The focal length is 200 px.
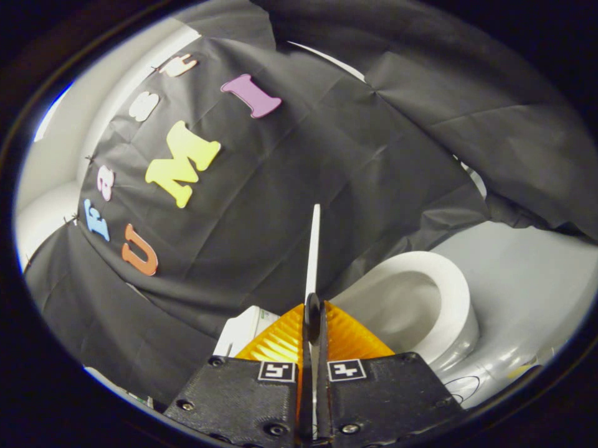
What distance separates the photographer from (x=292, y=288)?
1134mm

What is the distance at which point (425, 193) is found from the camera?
2.868 ft

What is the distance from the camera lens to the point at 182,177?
2.880 ft

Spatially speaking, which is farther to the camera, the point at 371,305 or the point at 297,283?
the point at 297,283

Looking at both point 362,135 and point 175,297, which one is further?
point 175,297

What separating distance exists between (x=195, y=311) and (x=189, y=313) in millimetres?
74

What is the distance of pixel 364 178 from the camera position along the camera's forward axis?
942 millimetres

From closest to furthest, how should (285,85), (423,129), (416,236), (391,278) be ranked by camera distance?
1. (391,278)
2. (423,129)
3. (285,85)
4. (416,236)

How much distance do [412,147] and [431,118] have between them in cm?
24.6

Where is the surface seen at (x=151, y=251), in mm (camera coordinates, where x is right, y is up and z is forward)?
(-950, -194, 1005)

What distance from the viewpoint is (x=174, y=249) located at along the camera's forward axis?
1.005m

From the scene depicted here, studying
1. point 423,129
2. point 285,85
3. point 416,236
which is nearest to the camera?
point 423,129

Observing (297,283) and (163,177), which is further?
(297,283)

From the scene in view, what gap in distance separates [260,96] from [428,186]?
988mm

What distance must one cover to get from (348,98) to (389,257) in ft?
3.294

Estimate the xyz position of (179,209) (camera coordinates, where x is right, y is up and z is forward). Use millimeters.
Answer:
(-640, 91, 933)

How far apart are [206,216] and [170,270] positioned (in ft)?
1.732

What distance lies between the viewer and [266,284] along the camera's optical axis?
1115mm

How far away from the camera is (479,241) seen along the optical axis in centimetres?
59.0

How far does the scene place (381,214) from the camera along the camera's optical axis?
1008mm

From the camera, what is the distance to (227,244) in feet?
3.333

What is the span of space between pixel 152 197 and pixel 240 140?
622 mm

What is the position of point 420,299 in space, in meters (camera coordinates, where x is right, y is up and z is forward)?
(0.303, -0.221, 0.406)
